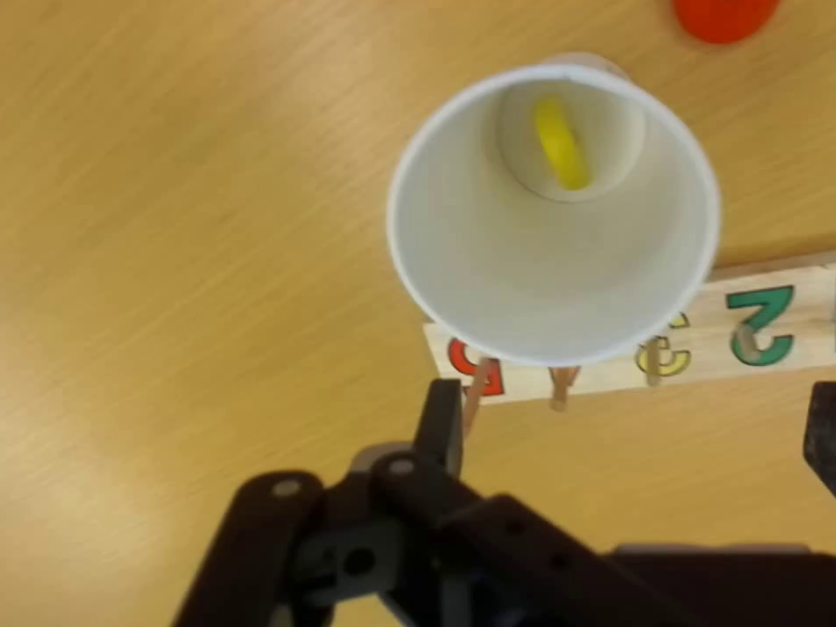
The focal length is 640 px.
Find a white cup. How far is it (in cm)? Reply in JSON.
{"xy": [556, 267], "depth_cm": 22.9}
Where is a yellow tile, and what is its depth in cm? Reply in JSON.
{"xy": [559, 139], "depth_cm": 24.5}
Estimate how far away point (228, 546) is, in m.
0.093
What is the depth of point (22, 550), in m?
0.505
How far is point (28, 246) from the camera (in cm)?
34.2
